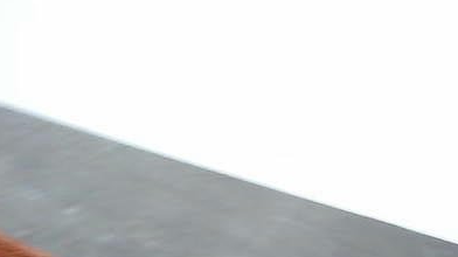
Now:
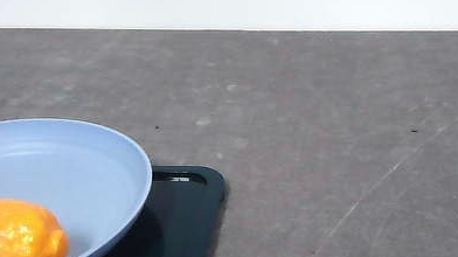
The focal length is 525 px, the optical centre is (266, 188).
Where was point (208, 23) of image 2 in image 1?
[372, 212]
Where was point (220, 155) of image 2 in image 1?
out of view
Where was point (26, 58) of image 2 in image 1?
[212, 219]
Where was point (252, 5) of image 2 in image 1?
[417, 210]
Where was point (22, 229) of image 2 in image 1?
out of view
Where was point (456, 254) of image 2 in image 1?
out of view
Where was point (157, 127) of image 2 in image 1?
out of view
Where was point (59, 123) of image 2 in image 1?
out of view
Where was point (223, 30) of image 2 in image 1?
[384, 222]
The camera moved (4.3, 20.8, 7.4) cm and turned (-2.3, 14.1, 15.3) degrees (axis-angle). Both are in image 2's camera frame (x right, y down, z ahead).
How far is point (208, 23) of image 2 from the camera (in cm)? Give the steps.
In image 1: (372, 212)
Lens distortion: small
With the camera's turn undone = (372, 212) rotated by (2.3, -14.1, -15.3) degrees = (243, 180)
Shift in y = 180 - 23 = 157 px
Pixels from centre = 180 - 188 = -8 px
Depth = (focal length * move down - pixels from centre * move ahead) / shift = (525 * 20.8 - (-8) * 7.4) / 157 = (10920 - (-59.2)) / 157 = 10979.2 / 157 = 69.9 cm
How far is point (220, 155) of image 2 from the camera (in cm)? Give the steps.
In image 1: out of view, so can't triangulate
Depth ≈ 42.6 cm
